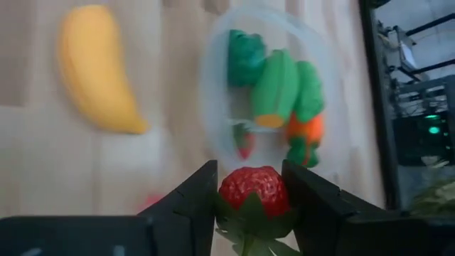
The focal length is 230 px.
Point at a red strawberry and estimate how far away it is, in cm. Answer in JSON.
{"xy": [253, 188], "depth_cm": 8.7}
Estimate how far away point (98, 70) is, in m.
0.14
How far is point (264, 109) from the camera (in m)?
0.21
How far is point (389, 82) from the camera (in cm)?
271.7
